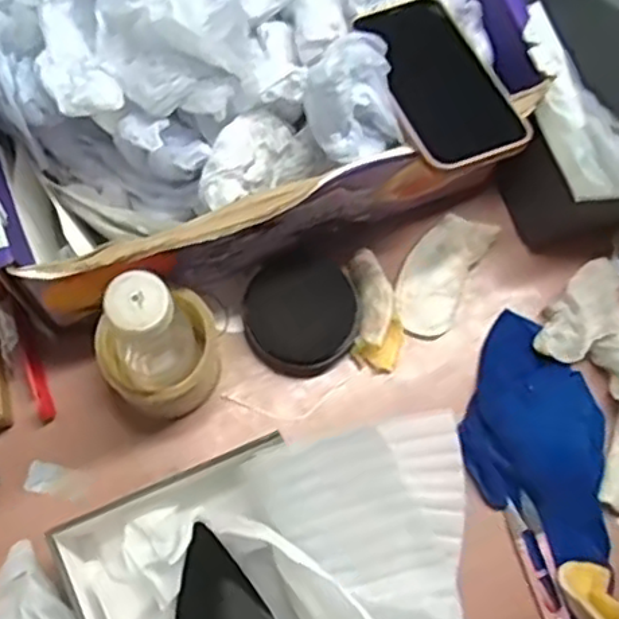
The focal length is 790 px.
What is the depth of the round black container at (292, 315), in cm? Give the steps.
Opposite edges: (302, 251), (302, 378)
True size ≈ 10.3 cm
Size in pixels = 378 - 251 = 127 px
Depth = focal length * true size / size in pixels = 790 * 10.3 / 127 = 64.1 cm
